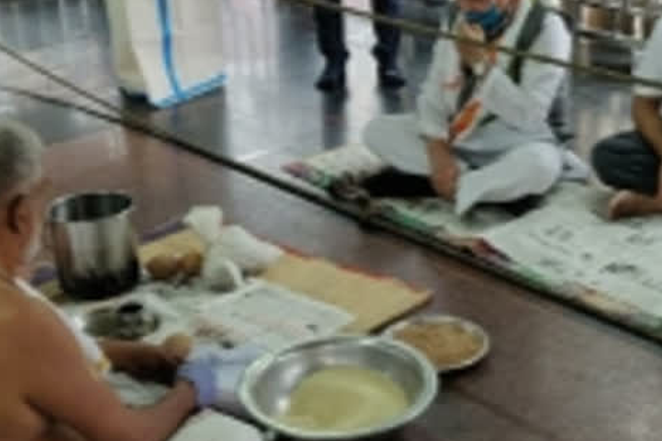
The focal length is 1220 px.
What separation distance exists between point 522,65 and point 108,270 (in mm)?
1331

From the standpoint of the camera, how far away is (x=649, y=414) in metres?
2.57

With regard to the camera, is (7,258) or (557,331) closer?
(7,258)

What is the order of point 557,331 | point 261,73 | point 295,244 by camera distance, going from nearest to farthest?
point 557,331 → point 295,244 → point 261,73

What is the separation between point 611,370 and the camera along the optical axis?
9.01 ft

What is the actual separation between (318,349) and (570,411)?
1.84 feet

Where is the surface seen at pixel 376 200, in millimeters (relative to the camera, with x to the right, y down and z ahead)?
(139, -61, 3728)

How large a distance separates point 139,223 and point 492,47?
1.63m

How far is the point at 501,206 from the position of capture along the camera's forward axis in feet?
11.8

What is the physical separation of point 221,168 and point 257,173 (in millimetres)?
826

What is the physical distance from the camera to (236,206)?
3.78 meters

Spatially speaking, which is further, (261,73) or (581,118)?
(261,73)

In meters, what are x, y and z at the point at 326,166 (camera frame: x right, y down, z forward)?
(-0.01, -0.18, 3.97)

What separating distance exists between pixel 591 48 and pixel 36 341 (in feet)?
12.5

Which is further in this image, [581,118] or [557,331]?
[581,118]

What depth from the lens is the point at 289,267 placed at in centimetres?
324

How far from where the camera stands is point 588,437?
8.22 feet

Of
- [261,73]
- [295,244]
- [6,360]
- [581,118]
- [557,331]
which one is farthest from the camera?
[261,73]

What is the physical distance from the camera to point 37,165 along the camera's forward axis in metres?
1.87

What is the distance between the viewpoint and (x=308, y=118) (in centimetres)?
454

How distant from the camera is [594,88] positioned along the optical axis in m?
4.63

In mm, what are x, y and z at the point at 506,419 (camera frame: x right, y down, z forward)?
(375, 423, 2590)

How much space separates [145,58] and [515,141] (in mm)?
1761
